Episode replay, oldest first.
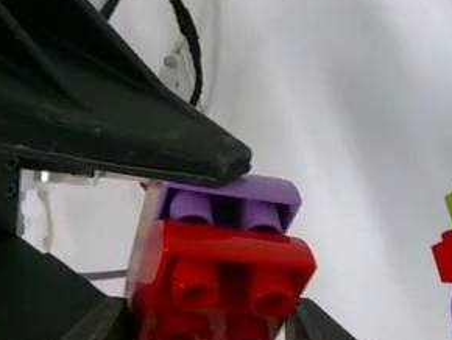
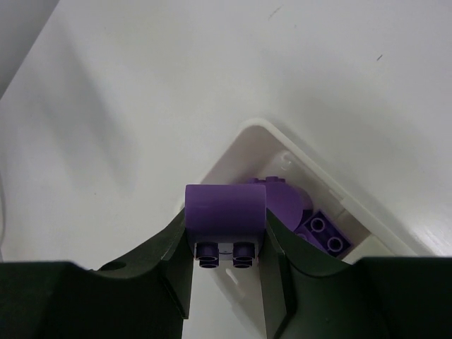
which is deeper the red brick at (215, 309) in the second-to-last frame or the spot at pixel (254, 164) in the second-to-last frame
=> the spot at pixel (254, 164) in the second-to-last frame
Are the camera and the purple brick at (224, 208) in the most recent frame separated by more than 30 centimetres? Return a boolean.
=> false
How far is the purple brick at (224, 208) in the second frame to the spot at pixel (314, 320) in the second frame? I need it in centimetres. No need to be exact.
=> 6 centimetres
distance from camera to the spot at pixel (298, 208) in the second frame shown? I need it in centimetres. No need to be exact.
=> 18 centimetres
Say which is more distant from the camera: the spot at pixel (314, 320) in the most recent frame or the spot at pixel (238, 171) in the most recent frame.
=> the spot at pixel (238, 171) in the most recent frame
